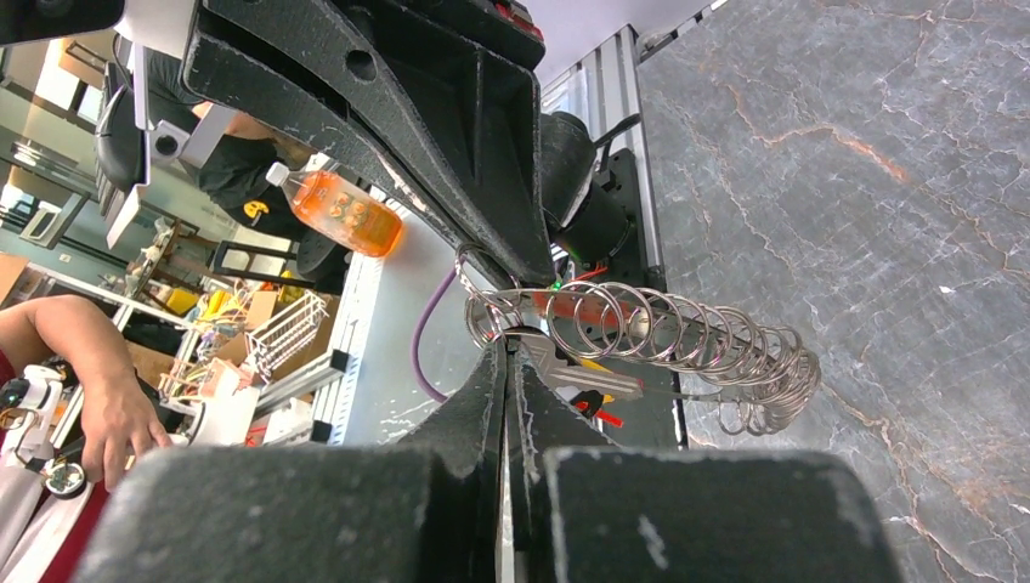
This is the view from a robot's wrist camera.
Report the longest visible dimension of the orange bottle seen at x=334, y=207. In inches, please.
Around 8.0 in long.
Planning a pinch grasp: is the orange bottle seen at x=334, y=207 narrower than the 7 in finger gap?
Yep
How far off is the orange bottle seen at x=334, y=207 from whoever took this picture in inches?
Close to 29.6 in.
